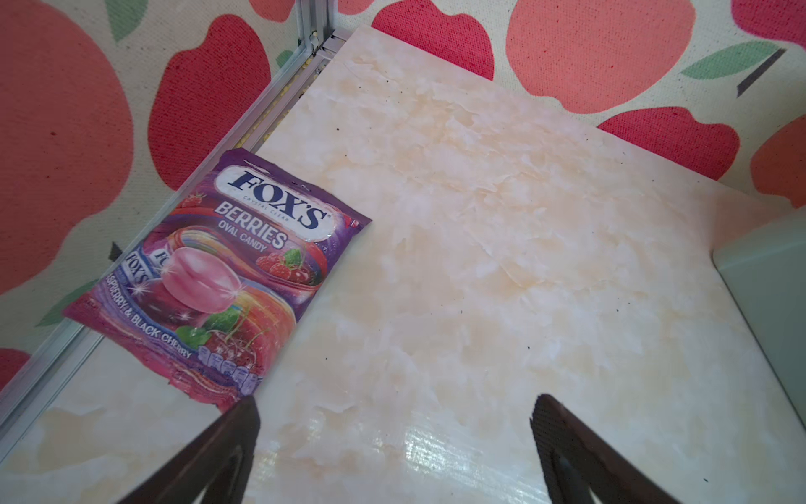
To line the gripper up with the frame rail, it needs to move 209 millimeters left.
The approach-axis offset between the TCP and the purple candy packet is 99 millimeters.
To grasp the purple candy packet, the jaws have to slide left.
The axial distance from the jaws to the frame rail is 74 millimeters.
